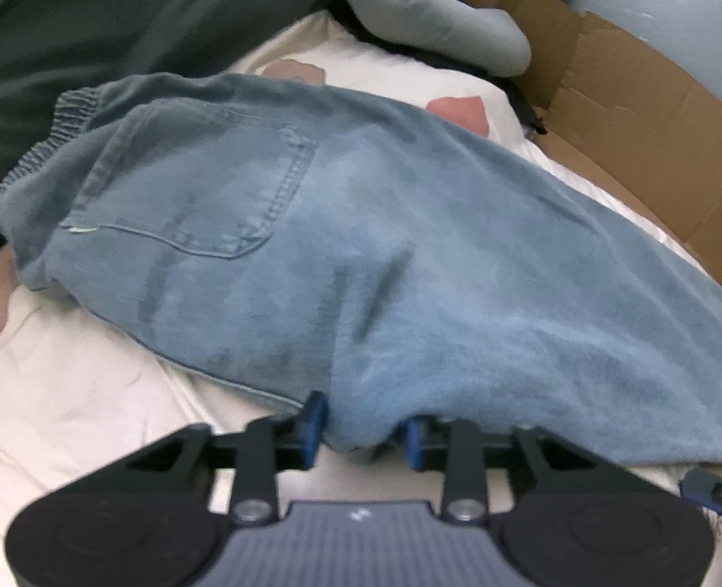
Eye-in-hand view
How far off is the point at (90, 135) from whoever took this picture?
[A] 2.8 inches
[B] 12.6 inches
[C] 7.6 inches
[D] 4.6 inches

C

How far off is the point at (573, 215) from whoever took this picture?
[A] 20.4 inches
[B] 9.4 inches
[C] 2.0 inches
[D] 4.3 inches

B

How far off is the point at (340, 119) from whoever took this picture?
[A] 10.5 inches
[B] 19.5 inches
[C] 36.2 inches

A

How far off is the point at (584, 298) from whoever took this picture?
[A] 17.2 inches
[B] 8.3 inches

B

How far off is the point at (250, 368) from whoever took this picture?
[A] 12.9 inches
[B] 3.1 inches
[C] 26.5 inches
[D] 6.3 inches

D

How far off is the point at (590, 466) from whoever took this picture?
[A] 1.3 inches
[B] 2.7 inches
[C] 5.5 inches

B

